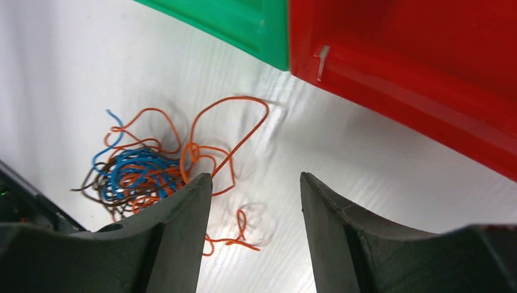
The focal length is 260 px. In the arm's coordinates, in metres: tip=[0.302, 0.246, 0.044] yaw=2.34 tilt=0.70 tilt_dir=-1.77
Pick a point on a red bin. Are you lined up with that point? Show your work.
Red bin: pixel (415, 67)
Going straight down, the gripper lands at: (279, 155)
Gap right in the picture ≈ 0.071 m
Gap up in the picture ≈ 0.061 m
Picture right, in the arm's axes = (cos(yaw), sin(yaw)) = (cos(2.34), sin(2.34)) = (-0.696, 0.718)
Picture up, in the arm's axes = (-sin(yaw), cos(yaw)) = (-0.718, -0.696)
Move = gap right × picture right + gap up × picture up = 0.071 × (-0.696, 0.718) + 0.061 × (-0.718, -0.696) = (-0.093, 0.009) m
Goal = tip + move = (0.302, 0.246) + (-0.093, 0.009) = (0.209, 0.255) m
Distance to move = √((-0.093)² + 0.009²) = 0.093 m
Lined up (within 0.02 m)? 0.093 ≥ 0.02, so no
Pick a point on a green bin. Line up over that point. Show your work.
Green bin: pixel (238, 21)
Going straight down, the gripper lands at: (279, 155)
Gap right in the picture ≈ -0.005 m
Gap up in the picture ≈ 0.080 m
Picture right, in the arm's axes = (cos(yaw), sin(yaw)) = (cos(2.34), sin(2.34)) = (-0.696, 0.718)
Picture up, in the arm's axes = (-sin(yaw), cos(yaw)) = (-0.718, -0.696)
Move = gap right × picture right + gap up × picture up = -0.005 × (-0.696, 0.718) + 0.080 × (-0.718, -0.696) = (-0.054, -0.059) m
Goal = tip + move = (0.302, 0.246) + (-0.054, -0.059) = (0.248, 0.187) m
Distance to move = √((-0.054)² + (-0.059)²) = 0.080 m
Already lined up (within 0.02 m)? 0.080 ≥ 0.02, so no
